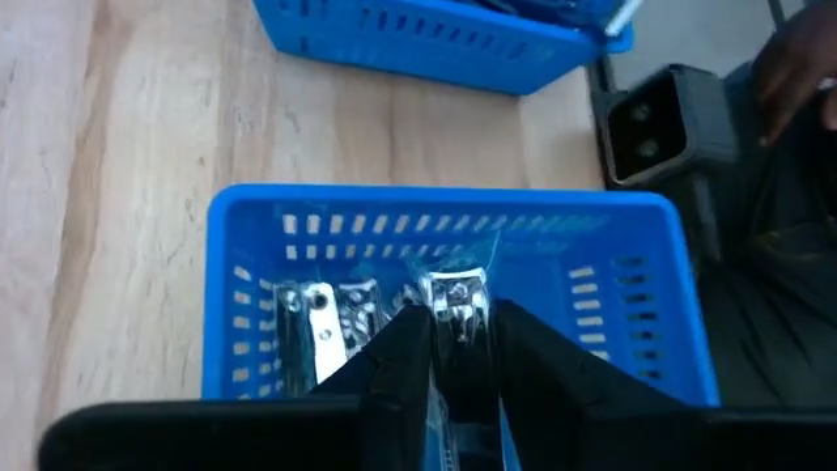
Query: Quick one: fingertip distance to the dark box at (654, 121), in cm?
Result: 14.3 centimetres
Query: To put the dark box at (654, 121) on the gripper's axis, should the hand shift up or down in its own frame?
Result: up
